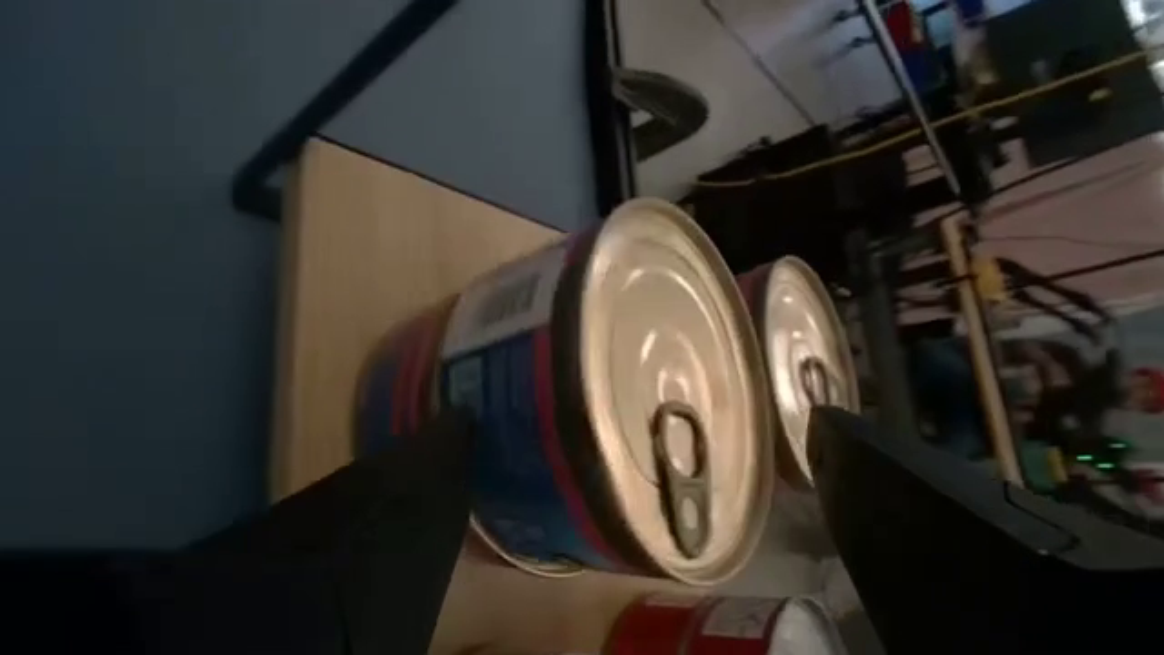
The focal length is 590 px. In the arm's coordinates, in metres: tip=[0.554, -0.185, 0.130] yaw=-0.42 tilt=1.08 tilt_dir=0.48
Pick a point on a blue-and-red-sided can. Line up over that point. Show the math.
Blue-and-red-sided can: at (582, 410)
Spot straight below the gripper: (608, 439)
Offset right in the image: about -0.006 m
Offset up in the image: about 0.005 m
Image right, in the arm's axes = (cos(yaw), sin(yaw)) = (cos(-0.42), sin(-0.42)) = (0.913, -0.408)
Image up, in the arm's axes = (-sin(yaw), cos(yaw)) = (0.408, 0.913)
Move = offset right * image right + offset up * image up = -0.006 * (0.913, -0.408) + 0.005 * (0.408, 0.913) = (-0.003, 0.007) m
Target = tip + move = (0.554, -0.185) + (-0.003, 0.007) = (0.551, -0.178) m
Distance to move = sqrt((-0.003)^2 + 0.007^2) = 0.008 m
Lined up before moving (within 0.02 m)? 0.008 < 0.02, so yes
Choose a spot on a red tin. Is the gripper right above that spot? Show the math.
Red tin: at (730, 626)
Spot straight below the gripper: (608, 439)
Offset right in the image: about 0.114 m
Offset up in the image: about -0.039 m
Image right, in the arm's axes = (cos(yaw), sin(yaw)) = (cos(-0.42), sin(-0.42)) = (0.913, -0.408)
Image up, in the arm's axes = (-sin(yaw), cos(yaw)) = (0.408, 0.913)
Move = offset right * image right + offset up * image up = 0.114 * (0.913, -0.408) + (-0.039) * (0.408, 0.913) = (0.088, -0.082) m
Target = tip + move = (0.554, -0.185) + (0.088, -0.082) = (0.642, -0.267) m
Distance to move = sqrt(0.088^2 + (-0.082)^2) = 0.120 m
Lined up (within 0.02 m)? 0.120 >= 0.02, so no
